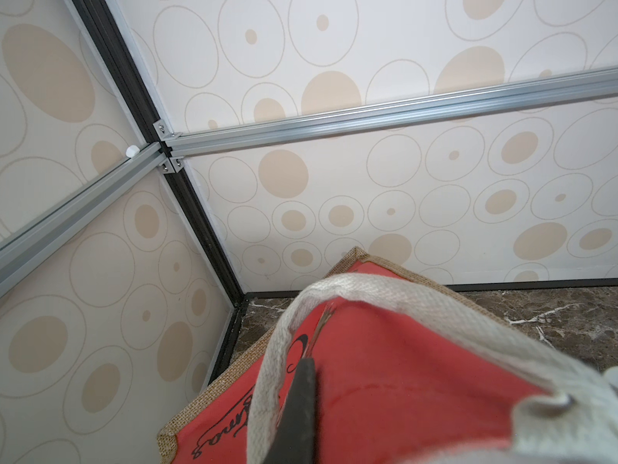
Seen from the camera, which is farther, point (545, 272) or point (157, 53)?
point (545, 272)

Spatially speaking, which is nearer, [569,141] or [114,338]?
[114,338]

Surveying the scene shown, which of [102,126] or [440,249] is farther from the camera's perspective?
[440,249]

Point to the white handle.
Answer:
(410, 296)

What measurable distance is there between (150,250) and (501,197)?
70.2cm

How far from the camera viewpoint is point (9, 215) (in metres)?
0.29

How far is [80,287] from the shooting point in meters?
0.36

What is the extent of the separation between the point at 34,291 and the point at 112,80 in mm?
317

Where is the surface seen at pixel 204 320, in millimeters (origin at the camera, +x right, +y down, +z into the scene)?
(-251, 201, 637)

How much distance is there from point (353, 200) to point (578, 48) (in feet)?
1.32

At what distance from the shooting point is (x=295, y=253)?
672 mm

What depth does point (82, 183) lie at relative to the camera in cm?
37.1

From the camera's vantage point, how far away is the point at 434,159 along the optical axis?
49.5 centimetres

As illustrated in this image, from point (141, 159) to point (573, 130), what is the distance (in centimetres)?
74.2

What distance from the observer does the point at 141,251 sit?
469 millimetres

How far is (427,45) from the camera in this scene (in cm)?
38.7

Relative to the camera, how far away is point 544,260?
1.998 feet

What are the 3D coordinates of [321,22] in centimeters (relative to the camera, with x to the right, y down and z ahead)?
(2.0, -29.1, 38.4)
